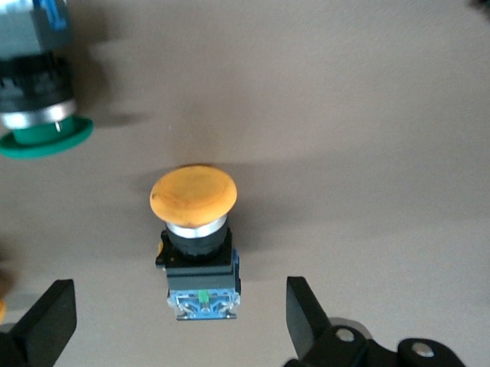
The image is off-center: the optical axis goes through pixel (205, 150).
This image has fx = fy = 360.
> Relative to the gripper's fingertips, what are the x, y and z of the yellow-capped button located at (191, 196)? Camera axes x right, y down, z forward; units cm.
0.4, -4.2, -0.9
